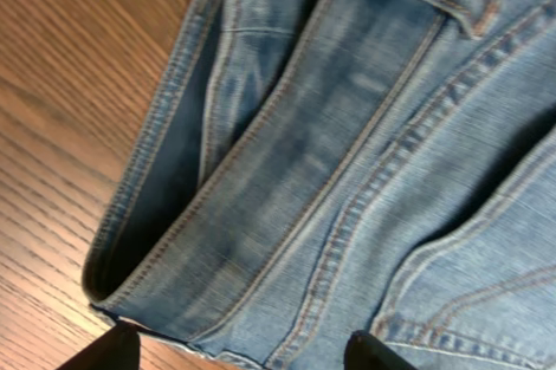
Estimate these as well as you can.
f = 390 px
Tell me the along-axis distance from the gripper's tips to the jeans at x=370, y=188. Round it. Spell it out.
eight centimetres
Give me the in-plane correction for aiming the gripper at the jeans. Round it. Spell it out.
five centimetres to the right, one centimetre up
